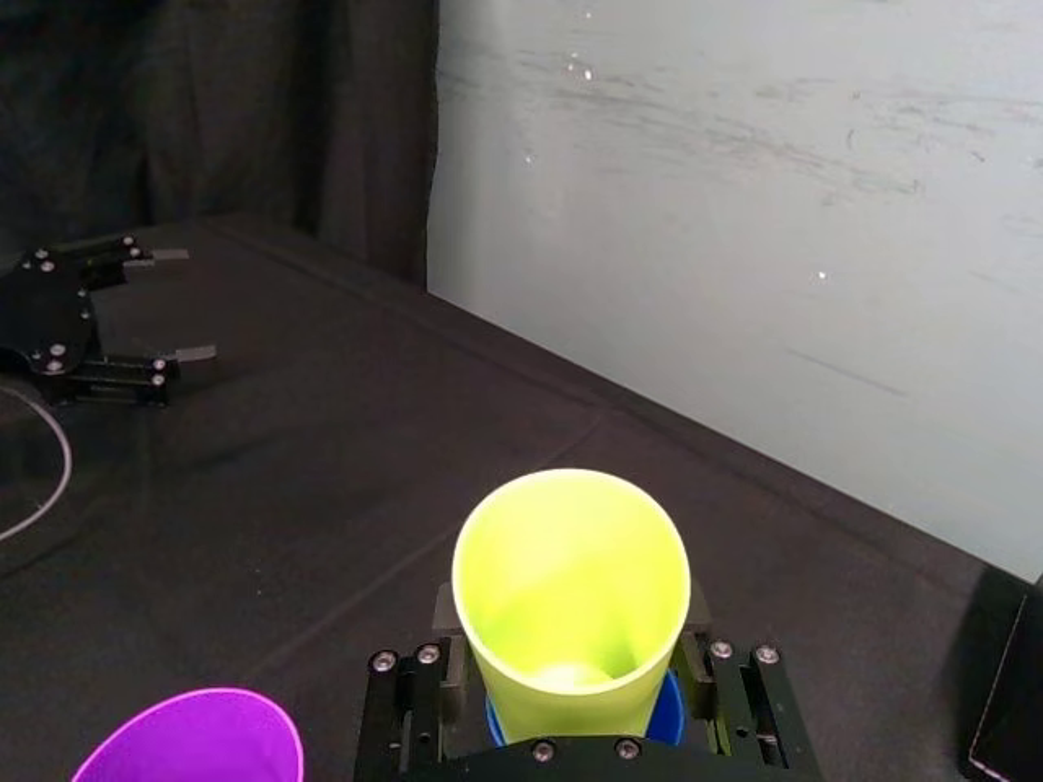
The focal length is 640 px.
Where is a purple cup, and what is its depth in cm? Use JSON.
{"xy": [222, 733], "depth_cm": 20.8}
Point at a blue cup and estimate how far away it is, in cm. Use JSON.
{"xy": [668, 716], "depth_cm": 20.2}
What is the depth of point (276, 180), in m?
0.796
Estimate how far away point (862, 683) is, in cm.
30.8
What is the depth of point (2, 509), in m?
0.364
